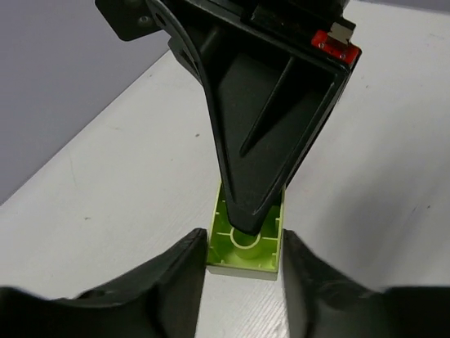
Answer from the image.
Input: Work out how far the green brick is from the camera's viewpoint.
Output: 14.1cm
